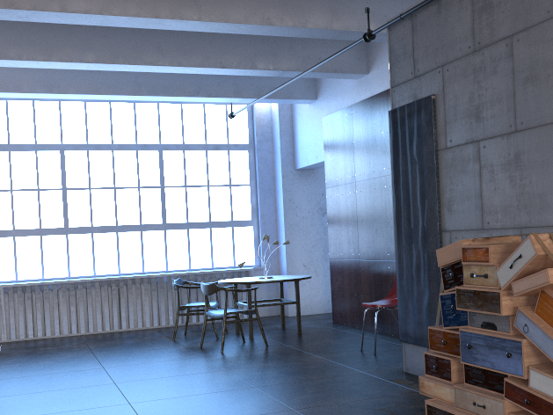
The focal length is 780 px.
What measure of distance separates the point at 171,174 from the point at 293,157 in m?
2.04

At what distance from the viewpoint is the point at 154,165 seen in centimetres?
1318

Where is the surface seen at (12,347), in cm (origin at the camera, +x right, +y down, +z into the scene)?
(-367, 197, 1127)

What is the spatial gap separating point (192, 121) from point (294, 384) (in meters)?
7.21

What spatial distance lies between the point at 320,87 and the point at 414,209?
5.49 meters

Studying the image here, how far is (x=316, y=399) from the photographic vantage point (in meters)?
6.35

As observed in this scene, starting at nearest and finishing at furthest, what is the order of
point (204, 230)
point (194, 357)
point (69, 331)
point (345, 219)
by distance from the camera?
point (194, 357) < point (345, 219) < point (69, 331) < point (204, 230)

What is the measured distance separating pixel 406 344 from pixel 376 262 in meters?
3.04

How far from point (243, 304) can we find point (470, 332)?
20.4ft

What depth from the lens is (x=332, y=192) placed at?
38.3ft

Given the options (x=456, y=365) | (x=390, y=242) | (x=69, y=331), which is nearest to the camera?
(x=456, y=365)

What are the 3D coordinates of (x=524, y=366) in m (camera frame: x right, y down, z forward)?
(1.41, 0.90, 4.27)

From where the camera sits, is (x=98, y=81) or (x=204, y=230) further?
(x=204, y=230)

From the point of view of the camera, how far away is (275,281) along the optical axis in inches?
409

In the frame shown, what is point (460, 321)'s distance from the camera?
5043mm

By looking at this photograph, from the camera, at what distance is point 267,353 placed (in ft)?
29.8

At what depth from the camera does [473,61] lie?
6.04 meters

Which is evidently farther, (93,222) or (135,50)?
(93,222)

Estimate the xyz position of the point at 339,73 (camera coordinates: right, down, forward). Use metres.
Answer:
(0.83, -1.76, 10.29)

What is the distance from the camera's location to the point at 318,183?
44.3ft

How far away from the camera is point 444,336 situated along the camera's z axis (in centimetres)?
525

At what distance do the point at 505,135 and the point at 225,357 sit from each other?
467cm

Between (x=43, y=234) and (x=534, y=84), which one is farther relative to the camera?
(x=43, y=234)
